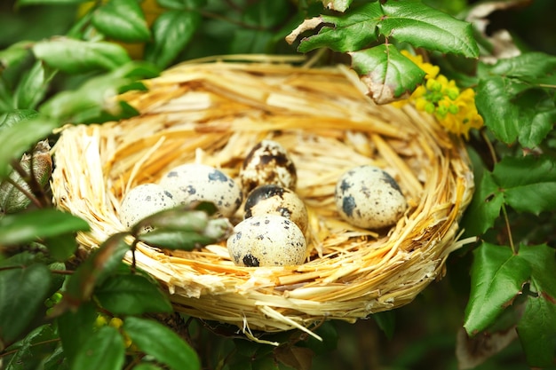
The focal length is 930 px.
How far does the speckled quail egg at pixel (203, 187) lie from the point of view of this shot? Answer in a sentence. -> The scene depth at the speckled quail egg at pixel (203, 187) is 38.8 centimeters.
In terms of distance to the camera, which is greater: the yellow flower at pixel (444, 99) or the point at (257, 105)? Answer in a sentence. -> Seen from the camera, of the yellow flower at pixel (444, 99) and the point at (257, 105) the further one is the point at (257, 105).
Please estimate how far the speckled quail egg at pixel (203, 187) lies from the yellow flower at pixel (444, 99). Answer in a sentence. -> The vector from the speckled quail egg at pixel (203, 187) to the yellow flower at pixel (444, 99) has a length of 10.5 centimeters.
